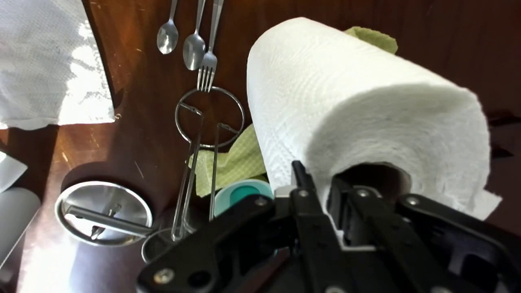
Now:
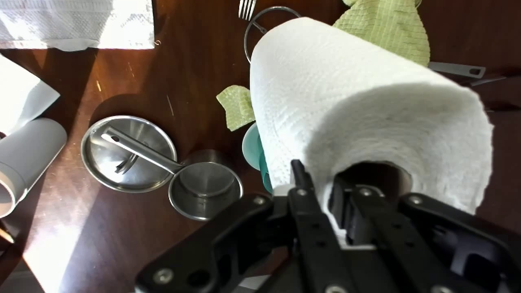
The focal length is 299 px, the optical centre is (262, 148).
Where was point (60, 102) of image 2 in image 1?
[29, 173]
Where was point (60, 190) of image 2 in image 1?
[41, 246]
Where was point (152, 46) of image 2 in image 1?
[112, 120]
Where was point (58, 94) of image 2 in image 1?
[25, 166]
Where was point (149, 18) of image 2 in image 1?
[106, 94]
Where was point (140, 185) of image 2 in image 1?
[118, 240]
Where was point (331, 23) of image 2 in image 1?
hidden
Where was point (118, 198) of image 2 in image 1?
[98, 251]
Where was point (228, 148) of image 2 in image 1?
[203, 204]
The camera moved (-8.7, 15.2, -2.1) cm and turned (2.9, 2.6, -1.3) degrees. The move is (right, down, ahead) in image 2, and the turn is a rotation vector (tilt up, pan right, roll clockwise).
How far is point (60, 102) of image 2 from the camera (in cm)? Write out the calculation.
Match in image 1: (29, 173)
Lens distortion: small
Corrected for the turn = (29, 173) rotated by (-2.9, -2.6, 1.3) degrees = (4, 184)
Parallax in y = 184 - 102 = 82 px
Pixels from centre = 184 - 148 = 36 px
Depth = (focal length * move down - pixels from centre * move ahead) / parallax = (299 * 15.2 - 36 * (-2.1)) / 82 = (4544.8 - (-75.6)) / 82 = 4620.4 / 82 = 56.3 cm
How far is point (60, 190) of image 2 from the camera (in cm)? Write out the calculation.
Match in image 1: (41, 246)
Lens distortion: small
Corrected for the turn = (41, 246) rotated by (-2.9, -2.6, 1.3) degrees = (12, 261)
Parallax in y = 261 - 190 = 71 px
Pixels from centre = 261 - 148 = 113 px
Depth = (focal length * move down - pixels from centre * move ahead) / parallax = (299 * 15.2 - 113 * (-2.1)) / 71 = (4544.8 - (-237.3)) / 71 = 4782.1 / 71 = 67.4 cm
